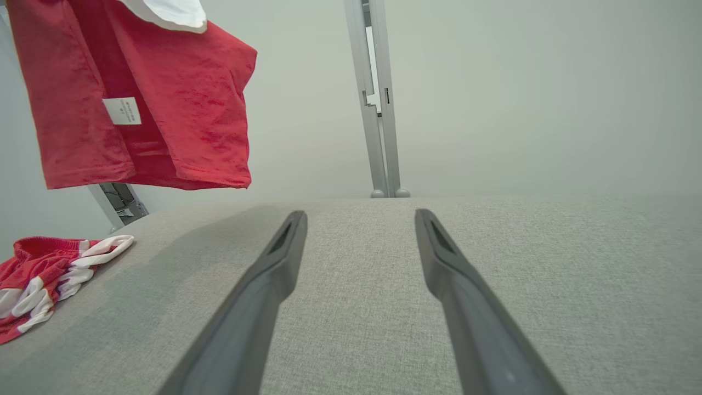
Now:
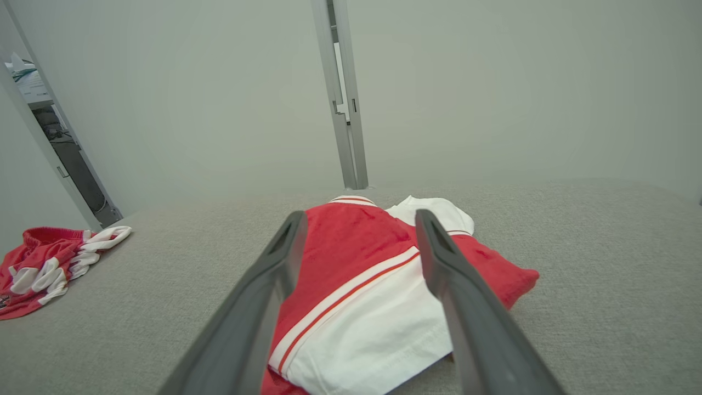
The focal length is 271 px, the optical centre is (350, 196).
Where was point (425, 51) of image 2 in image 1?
[476, 28]
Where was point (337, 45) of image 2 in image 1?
[369, 29]
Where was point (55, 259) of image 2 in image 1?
[39, 278]
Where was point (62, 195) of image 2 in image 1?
[82, 191]
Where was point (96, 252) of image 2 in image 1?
[90, 268]
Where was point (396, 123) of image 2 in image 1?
[436, 116]
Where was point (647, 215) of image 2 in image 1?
out of view
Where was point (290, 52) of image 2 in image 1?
[314, 35]
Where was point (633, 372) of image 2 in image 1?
out of view
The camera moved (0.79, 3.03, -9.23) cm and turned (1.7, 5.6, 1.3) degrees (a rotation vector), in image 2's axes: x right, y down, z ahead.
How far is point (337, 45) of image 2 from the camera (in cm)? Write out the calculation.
Match in image 1: (369, 29)
Lens distortion: small
With the camera's turn undone = (369, 29) rotated by (-1.7, -5.6, -1.3) degrees = (339, 40)
Shift in y = 40 - 45 = -5 px, too small to triangulate
Depth by eye ≈ 69.2 cm
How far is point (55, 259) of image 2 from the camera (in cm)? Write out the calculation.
Match in image 1: (39, 278)
Lens distortion: too large to triangulate
Depth by eye ≈ 36.1 cm
